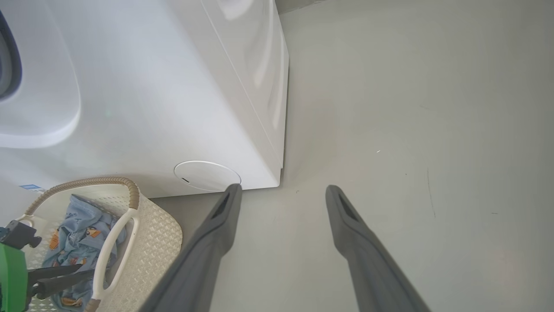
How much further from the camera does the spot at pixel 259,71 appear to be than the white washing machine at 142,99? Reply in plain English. Relative to the camera, the spot at pixel 259,71 is deeper than the white washing machine at 142,99 by 4.0 inches.
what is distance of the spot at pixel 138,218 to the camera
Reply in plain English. The spot at pixel 138,218 is at a depth of 11.2 inches.
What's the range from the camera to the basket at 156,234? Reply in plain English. The basket at 156,234 lies at roughly 12.6 inches from the camera.
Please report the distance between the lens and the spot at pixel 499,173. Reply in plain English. From the lens, the spot at pixel 499,173 is about 11.4 inches away.
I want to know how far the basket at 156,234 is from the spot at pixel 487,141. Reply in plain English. As the crow flies, the basket at 156,234 to the spot at pixel 487,141 is 21.1 inches.
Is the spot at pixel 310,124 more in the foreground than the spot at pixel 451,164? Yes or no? no
